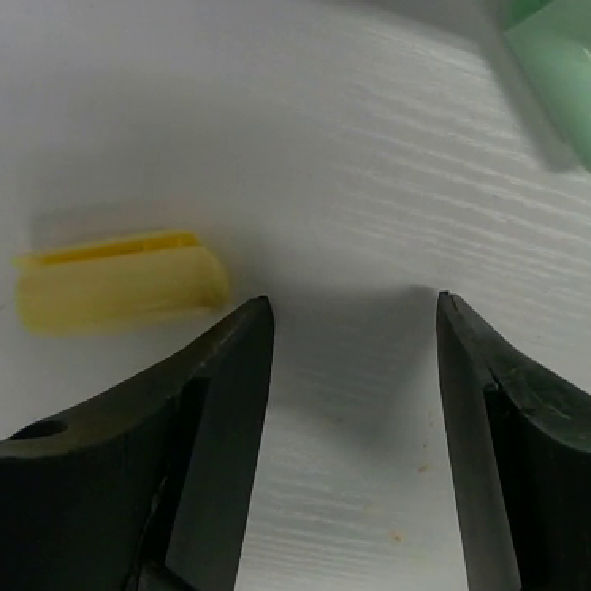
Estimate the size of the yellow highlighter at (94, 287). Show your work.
True span ~ 4.7 cm
Edge pixels: (16, 300), (222, 266)
Span in pixels = sqrt((222 - 16)**2 + (300 - 266)**2) = 209 px
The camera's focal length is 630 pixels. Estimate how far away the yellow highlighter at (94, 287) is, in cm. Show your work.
Distance = focal length * true span / span in pixels = 630 * 4.7 / 209 = 14.2 cm
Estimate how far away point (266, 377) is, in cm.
14.6
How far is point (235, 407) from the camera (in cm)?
11.2
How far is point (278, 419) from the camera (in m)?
0.161
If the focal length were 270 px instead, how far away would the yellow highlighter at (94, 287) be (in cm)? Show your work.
Distance = focal length * true span / span in pixels = 270 * 4.7 / 209 = 6.1 cm
